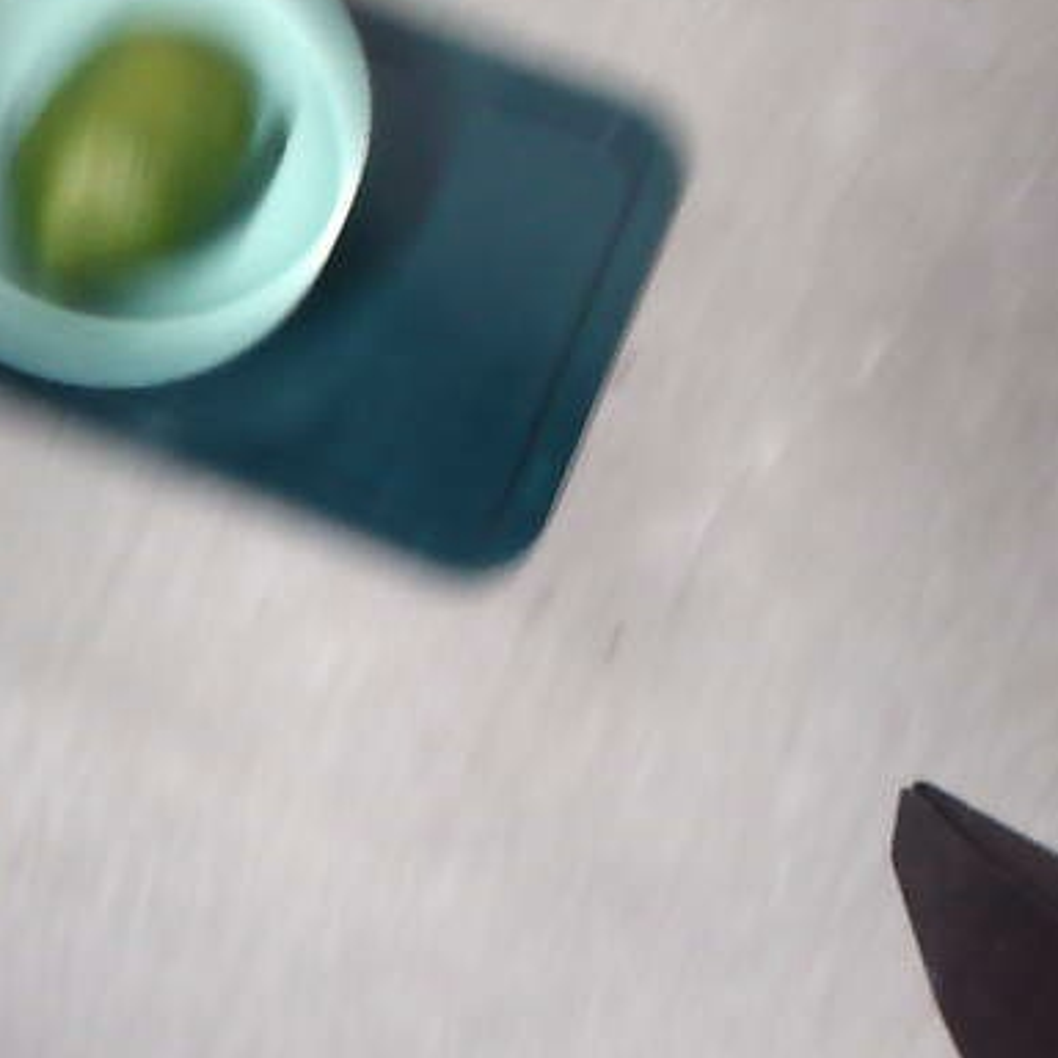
- the avocado len: 81 mm
- the avocado width: 56 mm
